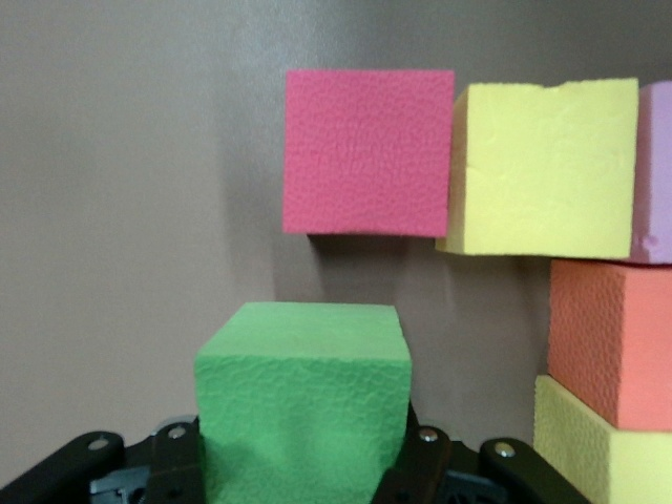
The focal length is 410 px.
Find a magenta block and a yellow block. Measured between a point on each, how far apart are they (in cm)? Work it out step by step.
Magenta block: at (368, 131), depth ≈ 14.7 cm
Yellow block: at (542, 163), depth ≈ 14.4 cm
Difference across the image ≈ 6.3 cm
Depth difference = 14.7 - 14.4 = 0.3 cm
Total distance = sqrt(difference across the image^2 + depth difference^2) = sqrt(6.3^2 + 0.3^2) = 6.3 cm
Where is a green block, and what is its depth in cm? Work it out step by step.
Pixel: (305, 382)
Opposite edges: (198, 403), (407, 403)
Size in the image = 407 - 198 = 209 px
Real size ≈ 5.6 cm
Depth = focal length * real size / size in the image = 410 * 5.6 / 209 = 11.0 cm
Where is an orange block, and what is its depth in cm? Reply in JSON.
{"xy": [610, 345], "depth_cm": 15.2}
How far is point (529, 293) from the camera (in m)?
0.204
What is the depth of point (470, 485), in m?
0.103
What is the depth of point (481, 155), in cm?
14.5
